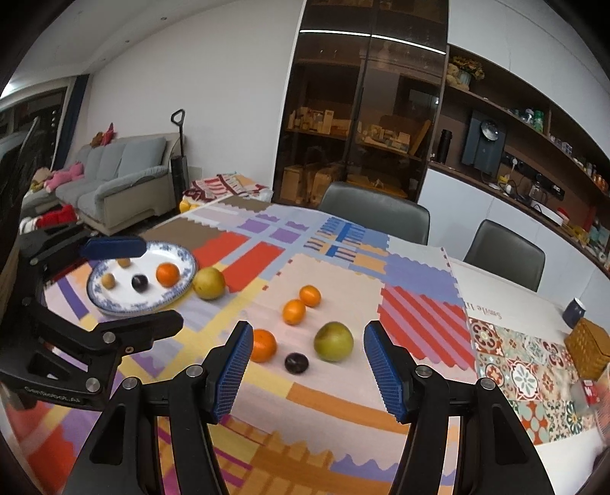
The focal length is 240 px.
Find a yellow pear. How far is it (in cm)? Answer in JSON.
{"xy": [208, 283], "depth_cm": 30.8}
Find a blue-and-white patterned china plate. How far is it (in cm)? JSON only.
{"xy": [114, 305], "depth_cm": 25.6}
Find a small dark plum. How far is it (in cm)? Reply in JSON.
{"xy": [296, 363], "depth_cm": 24.3}
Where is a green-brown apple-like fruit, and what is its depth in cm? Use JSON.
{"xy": [333, 341], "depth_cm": 25.6}
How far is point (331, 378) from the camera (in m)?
0.253
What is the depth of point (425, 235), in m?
0.682
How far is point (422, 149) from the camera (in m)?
1.013
